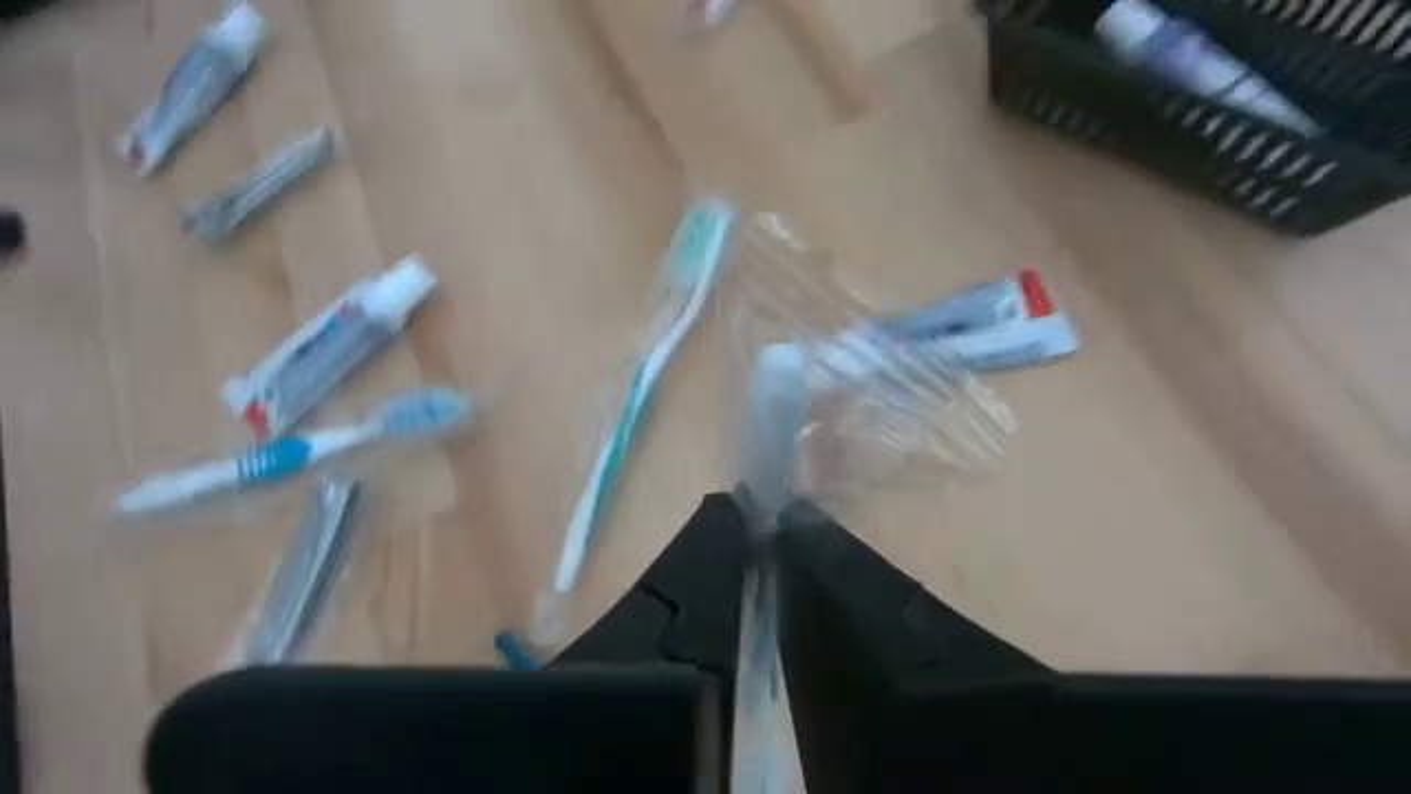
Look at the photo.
Prompt: Please tell me how long the white toothpaste tube located at 281,389 is. In centimeters, please.
Response: 10.2 cm

Prompt: What width must the gripper clear to close on the white toothpaste tube located at 281,389, in centimeters?
Response: 2.7 cm

Prompt: So how far is the toothbrush located at 424,411 from the white toothpaste tube located at 281,389, in centimeters?
Response: 7.3 cm

